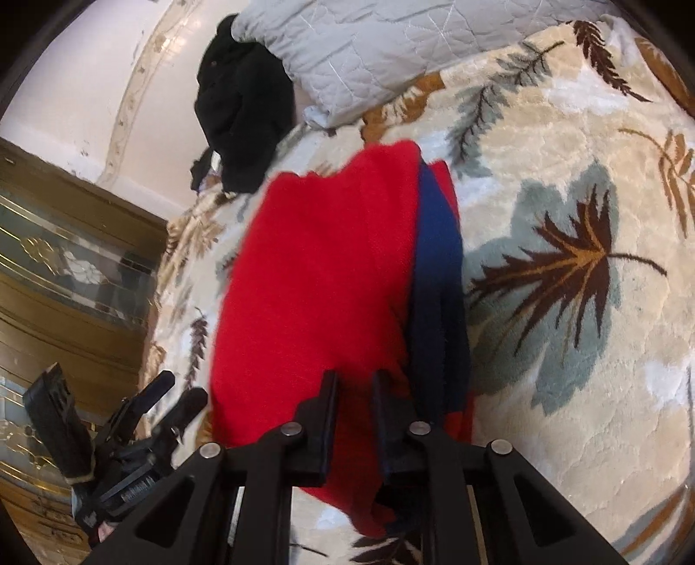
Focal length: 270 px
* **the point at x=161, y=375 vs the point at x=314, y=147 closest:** the point at x=161, y=375
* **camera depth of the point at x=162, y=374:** 8.6 in
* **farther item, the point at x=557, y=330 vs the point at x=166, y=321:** the point at x=166, y=321
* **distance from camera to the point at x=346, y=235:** 6.3 in
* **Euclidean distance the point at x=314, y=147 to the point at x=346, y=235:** 11.0 in
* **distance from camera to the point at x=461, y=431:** 4.6 in
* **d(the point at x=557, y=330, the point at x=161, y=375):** 12.9 in
